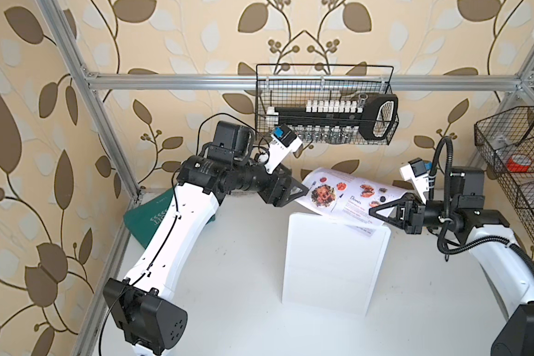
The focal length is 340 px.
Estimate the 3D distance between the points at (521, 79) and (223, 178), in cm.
88.5
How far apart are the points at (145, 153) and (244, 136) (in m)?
0.658
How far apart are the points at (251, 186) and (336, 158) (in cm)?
58.3
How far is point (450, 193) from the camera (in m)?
0.689
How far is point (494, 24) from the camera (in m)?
0.833
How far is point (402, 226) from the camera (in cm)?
71.8
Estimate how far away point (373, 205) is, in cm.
73.6
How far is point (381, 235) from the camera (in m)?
0.759
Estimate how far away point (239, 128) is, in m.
0.601
